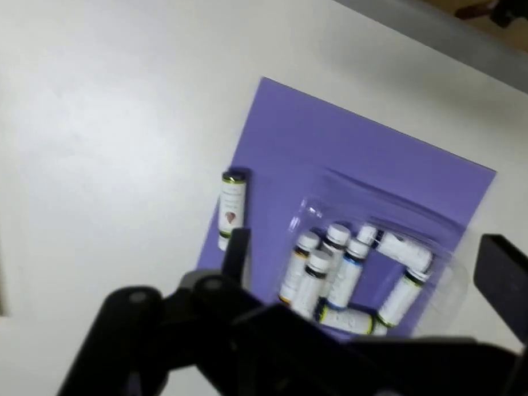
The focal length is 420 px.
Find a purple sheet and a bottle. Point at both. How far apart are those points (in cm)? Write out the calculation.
Purple sheet: at (304, 137), depth ≈ 41.7 cm
Bottle: at (357, 249), depth ≈ 43.2 cm
Gap in the image plane ≈ 12.6 cm
Depth gap = 43.2 - 41.7 = 1.5 cm
Straight-line distance = √(gap in the image plane² + depth gap²) = √(12.6² + 1.5²) = 12.7 cm
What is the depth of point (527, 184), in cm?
44.6
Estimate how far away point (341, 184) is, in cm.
43.4
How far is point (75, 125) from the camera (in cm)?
40.3
